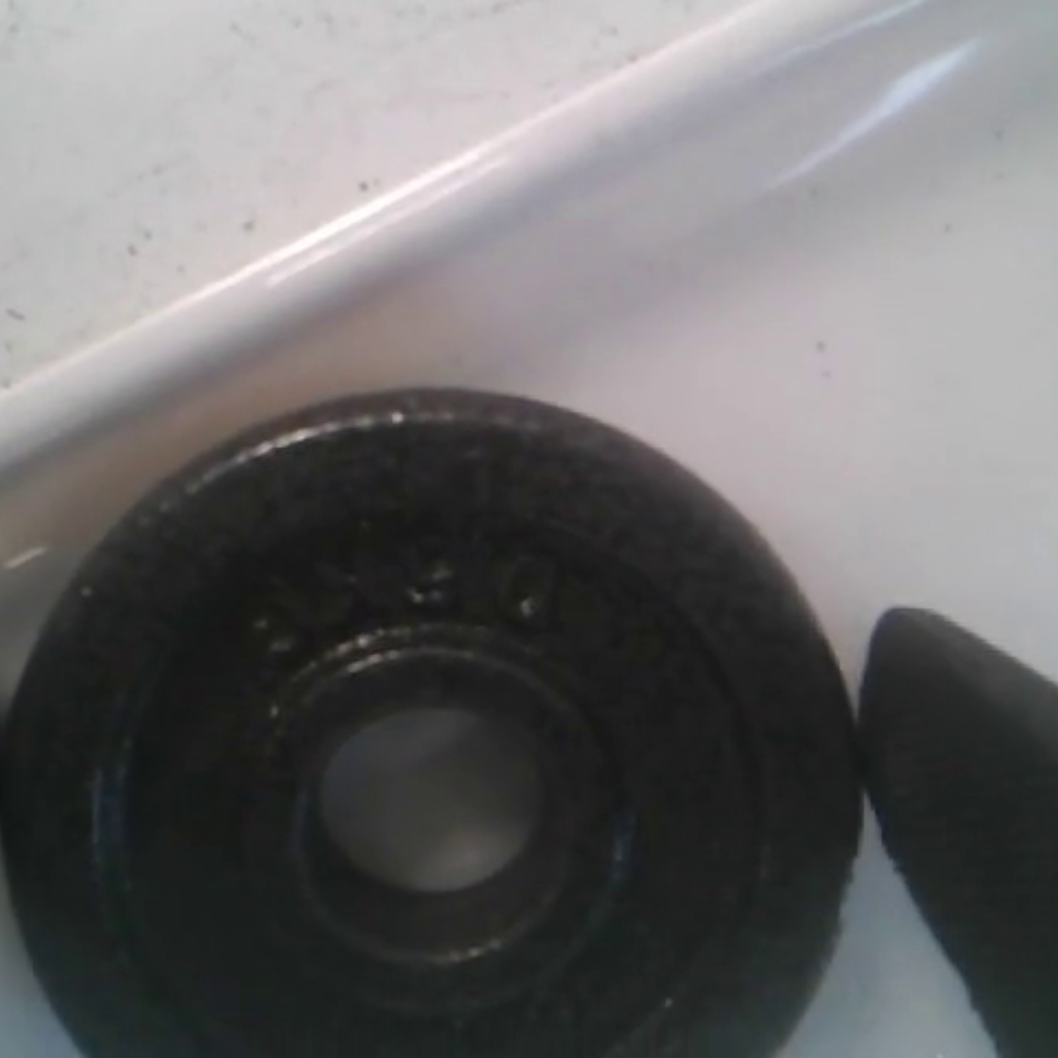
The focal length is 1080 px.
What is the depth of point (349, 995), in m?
0.101
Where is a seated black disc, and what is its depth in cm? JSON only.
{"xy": [492, 556], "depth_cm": 10.1}
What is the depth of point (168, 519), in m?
0.099
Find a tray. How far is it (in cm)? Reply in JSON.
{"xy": [810, 252], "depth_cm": 12.3}
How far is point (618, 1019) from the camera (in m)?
0.101
